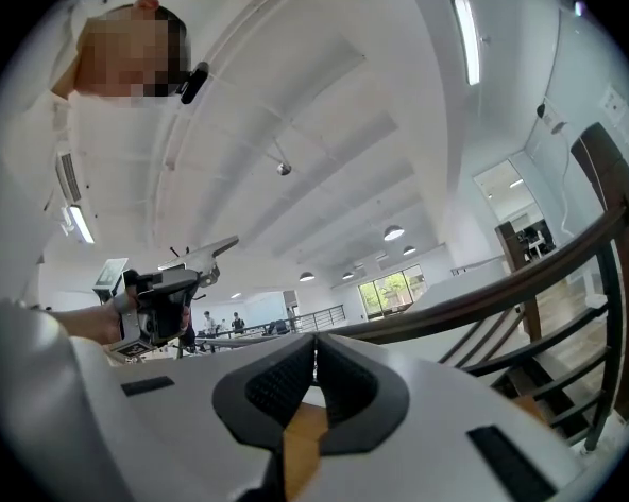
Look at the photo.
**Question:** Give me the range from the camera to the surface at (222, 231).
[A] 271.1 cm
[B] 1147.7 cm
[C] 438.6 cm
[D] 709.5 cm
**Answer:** [C]

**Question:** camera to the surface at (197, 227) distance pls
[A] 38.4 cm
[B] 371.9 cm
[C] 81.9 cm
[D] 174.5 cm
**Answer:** [B]

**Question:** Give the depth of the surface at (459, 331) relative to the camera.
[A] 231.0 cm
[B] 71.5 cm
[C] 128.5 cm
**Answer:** [C]

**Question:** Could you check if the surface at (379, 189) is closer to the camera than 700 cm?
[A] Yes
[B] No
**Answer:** [A]

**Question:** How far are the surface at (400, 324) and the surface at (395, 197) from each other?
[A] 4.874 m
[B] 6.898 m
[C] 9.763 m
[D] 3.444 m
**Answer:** [A]

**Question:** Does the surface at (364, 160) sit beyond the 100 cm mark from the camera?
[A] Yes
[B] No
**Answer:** [A]

